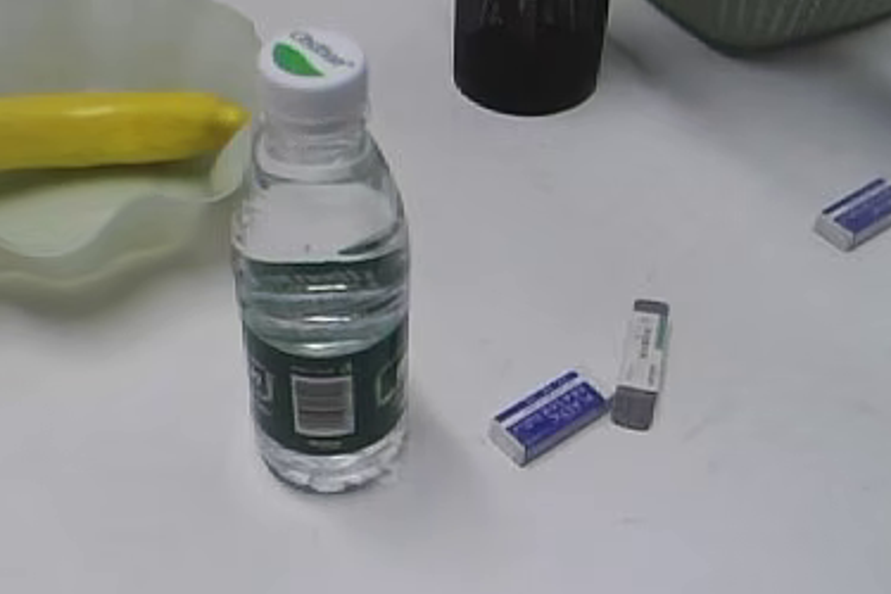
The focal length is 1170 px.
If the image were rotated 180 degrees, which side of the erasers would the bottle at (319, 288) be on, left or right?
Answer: right
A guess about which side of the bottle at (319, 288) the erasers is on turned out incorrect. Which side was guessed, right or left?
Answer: left
